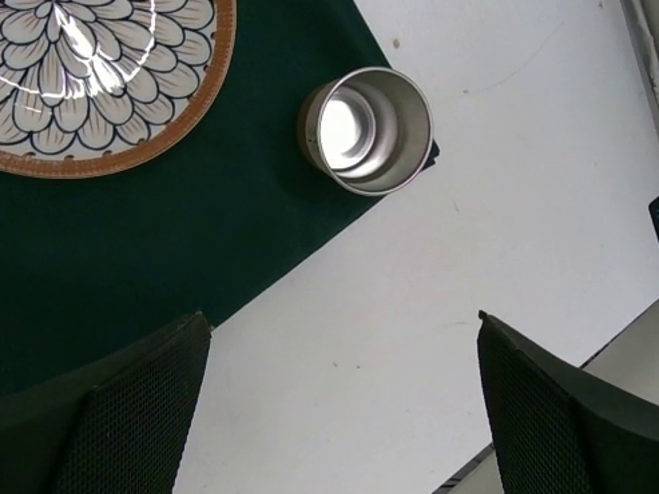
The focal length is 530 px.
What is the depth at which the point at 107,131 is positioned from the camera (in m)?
0.340

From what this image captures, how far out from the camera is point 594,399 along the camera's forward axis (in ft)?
0.271

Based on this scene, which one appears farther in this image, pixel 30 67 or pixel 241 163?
pixel 241 163

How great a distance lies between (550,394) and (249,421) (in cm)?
38.5

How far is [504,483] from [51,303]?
0.337 meters

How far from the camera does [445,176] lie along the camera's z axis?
449mm

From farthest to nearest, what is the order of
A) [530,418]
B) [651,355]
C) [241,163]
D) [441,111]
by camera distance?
[651,355], [441,111], [241,163], [530,418]

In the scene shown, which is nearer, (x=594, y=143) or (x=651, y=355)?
(x=594, y=143)

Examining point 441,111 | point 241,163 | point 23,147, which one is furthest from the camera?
point 441,111

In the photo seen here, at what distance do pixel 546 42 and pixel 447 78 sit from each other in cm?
10.5

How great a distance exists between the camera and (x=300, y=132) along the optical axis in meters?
0.377

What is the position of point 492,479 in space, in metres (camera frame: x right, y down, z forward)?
(0.183, 0.262, 0.564)

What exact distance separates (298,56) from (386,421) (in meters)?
0.326

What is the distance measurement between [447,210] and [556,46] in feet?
0.580

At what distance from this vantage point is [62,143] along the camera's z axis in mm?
332

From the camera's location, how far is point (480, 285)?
0.485 metres

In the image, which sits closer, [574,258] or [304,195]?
[304,195]

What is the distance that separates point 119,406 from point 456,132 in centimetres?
39.7

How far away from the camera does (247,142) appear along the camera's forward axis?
0.384m

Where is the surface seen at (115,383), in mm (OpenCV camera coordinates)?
(-38, 25, 96)

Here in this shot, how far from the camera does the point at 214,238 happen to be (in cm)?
39.1

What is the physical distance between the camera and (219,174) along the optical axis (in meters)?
0.382

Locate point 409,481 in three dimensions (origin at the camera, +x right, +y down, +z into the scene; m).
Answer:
(0.080, 0.234, 0.508)
